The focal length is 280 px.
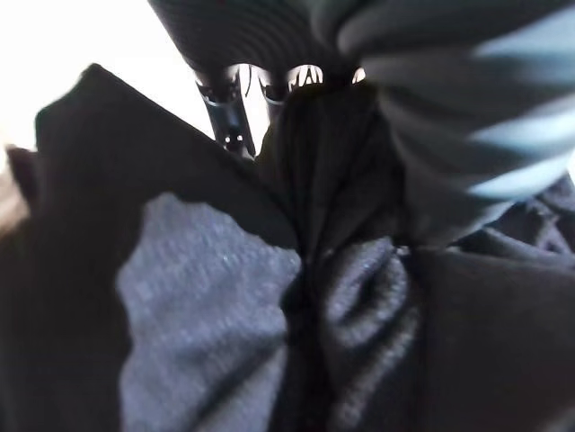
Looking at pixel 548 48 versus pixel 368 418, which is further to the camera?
pixel 368 418

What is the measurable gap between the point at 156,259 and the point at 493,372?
0.085m

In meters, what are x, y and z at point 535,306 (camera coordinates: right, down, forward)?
(0.057, 0.018, 0.067)

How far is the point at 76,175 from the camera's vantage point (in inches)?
3.65

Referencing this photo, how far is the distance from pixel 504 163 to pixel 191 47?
117 mm

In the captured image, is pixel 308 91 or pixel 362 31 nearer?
pixel 362 31

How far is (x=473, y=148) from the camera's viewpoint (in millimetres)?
61

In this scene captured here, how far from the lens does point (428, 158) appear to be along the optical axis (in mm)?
70

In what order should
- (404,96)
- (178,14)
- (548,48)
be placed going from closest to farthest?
(548,48) → (404,96) → (178,14)

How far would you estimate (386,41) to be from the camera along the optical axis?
5.1cm

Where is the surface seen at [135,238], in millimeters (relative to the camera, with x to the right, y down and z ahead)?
(-44, 2, 78)

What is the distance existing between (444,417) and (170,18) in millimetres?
143

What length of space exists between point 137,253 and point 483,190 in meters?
0.092

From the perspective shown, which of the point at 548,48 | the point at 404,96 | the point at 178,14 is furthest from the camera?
the point at 178,14

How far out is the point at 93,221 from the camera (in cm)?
8.6

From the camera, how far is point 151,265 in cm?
7.6

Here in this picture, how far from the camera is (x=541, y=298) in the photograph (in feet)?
0.223

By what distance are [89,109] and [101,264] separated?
0.060 metres

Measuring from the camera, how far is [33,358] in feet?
0.243

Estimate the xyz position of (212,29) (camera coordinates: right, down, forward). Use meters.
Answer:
(-0.030, -0.074, 0.103)

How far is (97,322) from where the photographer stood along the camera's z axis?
7.3 cm

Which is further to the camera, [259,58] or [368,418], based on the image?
[259,58]
